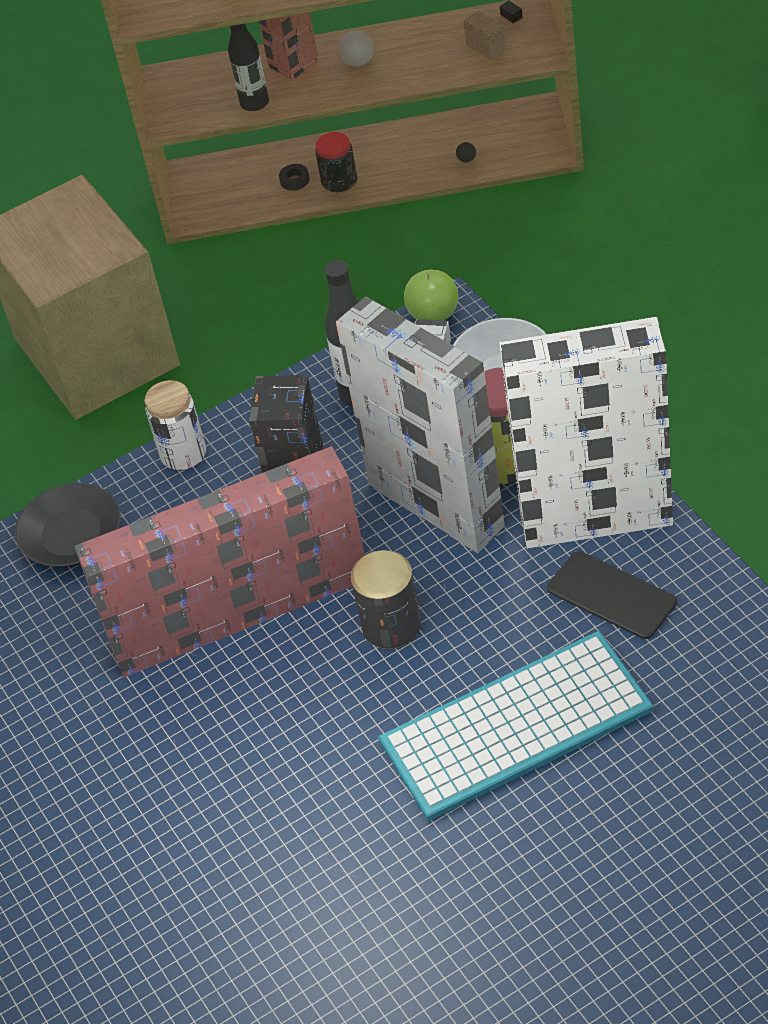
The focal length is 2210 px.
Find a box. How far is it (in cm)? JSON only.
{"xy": [224, 561], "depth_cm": 266.6}
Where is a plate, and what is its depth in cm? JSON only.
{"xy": [65, 522], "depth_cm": 291.8}
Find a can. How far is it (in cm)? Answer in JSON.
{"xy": [386, 599], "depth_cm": 264.2}
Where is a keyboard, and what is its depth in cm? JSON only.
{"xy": [514, 725], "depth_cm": 260.6}
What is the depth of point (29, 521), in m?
2.91
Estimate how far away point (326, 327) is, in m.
2.90
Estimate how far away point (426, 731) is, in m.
2.62
